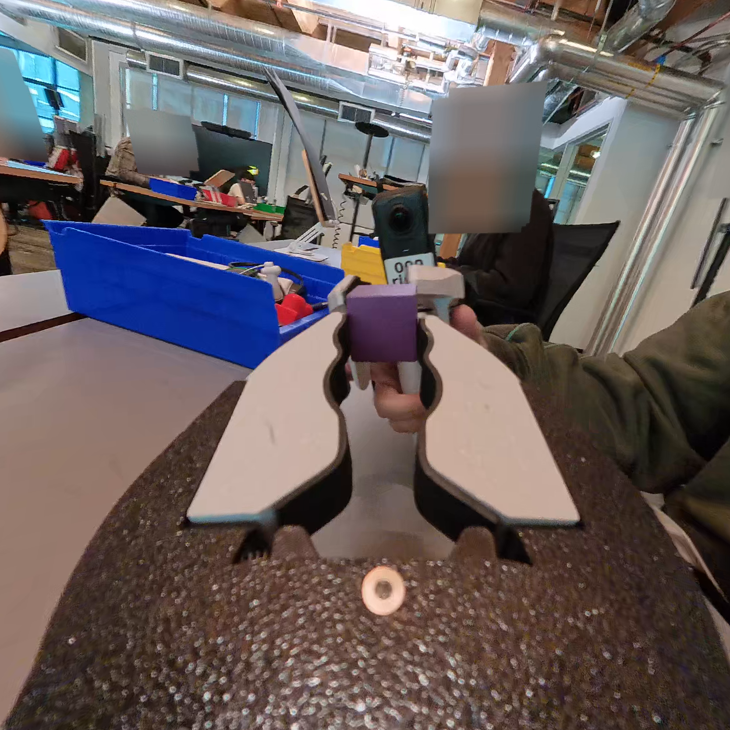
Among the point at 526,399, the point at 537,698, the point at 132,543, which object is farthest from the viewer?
the point at 526,399

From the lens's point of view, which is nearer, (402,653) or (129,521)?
(402,653)

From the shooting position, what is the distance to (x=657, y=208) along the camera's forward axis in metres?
3.155

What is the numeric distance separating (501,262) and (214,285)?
894mm

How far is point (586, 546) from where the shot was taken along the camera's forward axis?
5.7 centimetres

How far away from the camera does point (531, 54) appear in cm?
277.8

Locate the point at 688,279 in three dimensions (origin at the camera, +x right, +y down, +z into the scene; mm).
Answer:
(2762, -731, 2796)

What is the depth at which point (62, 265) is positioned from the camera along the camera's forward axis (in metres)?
0.416

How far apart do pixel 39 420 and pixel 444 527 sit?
308 mm

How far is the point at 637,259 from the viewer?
3.342 metres

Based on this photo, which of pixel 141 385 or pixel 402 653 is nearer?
pixel 402 653

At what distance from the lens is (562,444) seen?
74 mm

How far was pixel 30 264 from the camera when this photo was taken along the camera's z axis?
2.915m

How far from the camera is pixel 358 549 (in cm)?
21.2

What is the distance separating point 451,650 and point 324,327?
8.8 cm

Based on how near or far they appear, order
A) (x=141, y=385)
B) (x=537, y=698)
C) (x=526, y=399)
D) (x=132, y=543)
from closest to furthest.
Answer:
(x=537, y=698)
(x=132, y=543)
(x=526, y=399)
(x=141, y=385)

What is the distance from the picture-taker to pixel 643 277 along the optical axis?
3191 mm

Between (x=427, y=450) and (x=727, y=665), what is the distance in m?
0.049

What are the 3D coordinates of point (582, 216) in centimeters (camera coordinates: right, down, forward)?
(232.6, -158.5, 352.1)

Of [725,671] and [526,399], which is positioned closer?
[725,671]

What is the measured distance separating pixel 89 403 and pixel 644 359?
0.509 m

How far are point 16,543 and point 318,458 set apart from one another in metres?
0.200

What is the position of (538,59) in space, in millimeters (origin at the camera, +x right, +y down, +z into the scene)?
(1447, -2535, 2712)
